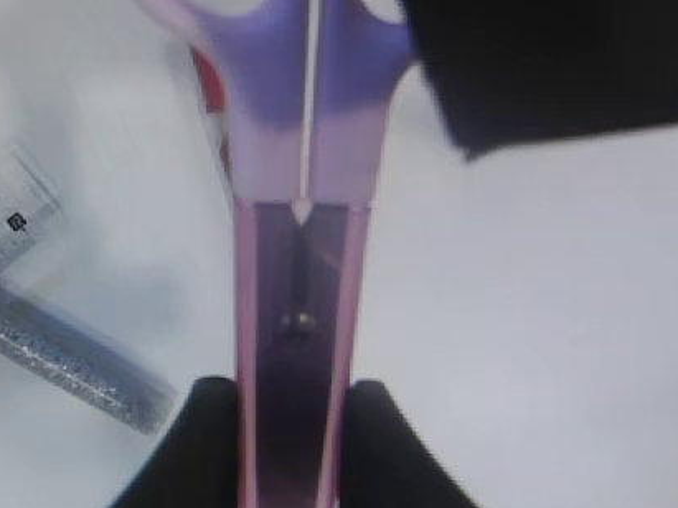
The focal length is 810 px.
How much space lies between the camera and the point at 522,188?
0.31 meters

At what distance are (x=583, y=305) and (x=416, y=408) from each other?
7.2 centimetres

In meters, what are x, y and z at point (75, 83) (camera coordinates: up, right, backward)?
(0.061, -0.095, -0.284)

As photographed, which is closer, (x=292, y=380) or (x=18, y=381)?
(x=292, y=380)

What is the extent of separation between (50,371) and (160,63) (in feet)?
0.38

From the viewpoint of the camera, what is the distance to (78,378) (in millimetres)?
272

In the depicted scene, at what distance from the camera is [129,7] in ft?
0.94

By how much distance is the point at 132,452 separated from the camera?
284 millimetres

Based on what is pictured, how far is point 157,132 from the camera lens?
0.29m

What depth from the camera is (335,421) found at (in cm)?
11.2

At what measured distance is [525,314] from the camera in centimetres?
30.6

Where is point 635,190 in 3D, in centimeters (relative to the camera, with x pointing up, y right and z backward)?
(2.4, 11.0, -31.3)

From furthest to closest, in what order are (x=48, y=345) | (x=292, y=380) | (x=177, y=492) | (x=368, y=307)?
1. (x=368, y=307)
2. (x=48, y=345)
3. (x=292, y=380)
4. (x=177, y=492)

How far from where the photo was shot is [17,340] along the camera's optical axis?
0.27 metres

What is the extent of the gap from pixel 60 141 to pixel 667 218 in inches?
8.86

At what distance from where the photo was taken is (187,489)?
87 mm

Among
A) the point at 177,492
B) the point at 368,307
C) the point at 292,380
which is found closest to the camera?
the point at 177,492

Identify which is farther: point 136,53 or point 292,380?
point 136,53

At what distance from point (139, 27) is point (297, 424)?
214 millimetres

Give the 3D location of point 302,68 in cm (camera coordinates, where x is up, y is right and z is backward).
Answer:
(2.2, -0.4, -9.6)

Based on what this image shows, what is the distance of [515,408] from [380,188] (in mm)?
94

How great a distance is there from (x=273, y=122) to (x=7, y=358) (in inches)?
8.26

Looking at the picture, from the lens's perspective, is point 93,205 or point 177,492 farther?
point 93,205
